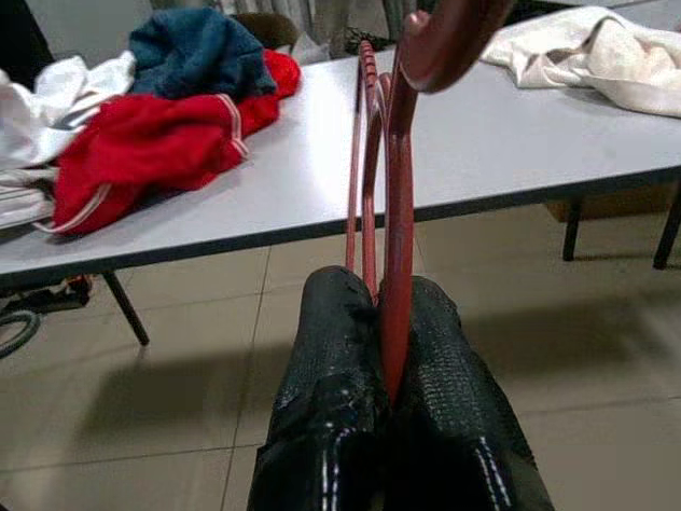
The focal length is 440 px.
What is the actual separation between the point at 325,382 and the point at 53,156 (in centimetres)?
51.7

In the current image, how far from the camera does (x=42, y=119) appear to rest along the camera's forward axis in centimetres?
47.6

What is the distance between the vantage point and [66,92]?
0.52m

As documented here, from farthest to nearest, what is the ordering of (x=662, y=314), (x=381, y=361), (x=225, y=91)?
(x=662, y=314) → (x=225, y=91) → (x=381, y=361)

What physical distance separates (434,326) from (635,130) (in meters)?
0.45

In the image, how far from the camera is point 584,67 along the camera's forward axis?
0.51 meters

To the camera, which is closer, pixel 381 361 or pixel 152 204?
pixel 381 361

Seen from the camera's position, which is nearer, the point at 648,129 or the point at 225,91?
the point at 648,129

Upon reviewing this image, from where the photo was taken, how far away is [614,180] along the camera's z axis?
0.35m

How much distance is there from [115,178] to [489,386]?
423 mm

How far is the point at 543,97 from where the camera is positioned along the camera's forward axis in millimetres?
516

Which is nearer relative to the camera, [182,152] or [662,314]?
[182,152]

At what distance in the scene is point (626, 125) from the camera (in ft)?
1.38

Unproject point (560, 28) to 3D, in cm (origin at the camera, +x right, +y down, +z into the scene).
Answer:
(35.1, -36.1, 68.6)

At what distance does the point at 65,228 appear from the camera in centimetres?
39.9

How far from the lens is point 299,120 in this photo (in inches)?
22.75

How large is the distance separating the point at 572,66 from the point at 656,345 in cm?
82.2

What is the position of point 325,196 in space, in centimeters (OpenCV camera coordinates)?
(-1.3, -5.3, 39.3)

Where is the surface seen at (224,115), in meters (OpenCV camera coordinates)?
(-0.135, -0.163, 0.506)

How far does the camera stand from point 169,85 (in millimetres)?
533

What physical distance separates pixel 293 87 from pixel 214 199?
387mm

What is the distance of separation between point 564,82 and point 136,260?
52.2 centimetres

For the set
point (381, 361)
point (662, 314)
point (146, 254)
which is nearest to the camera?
point (381, 361)
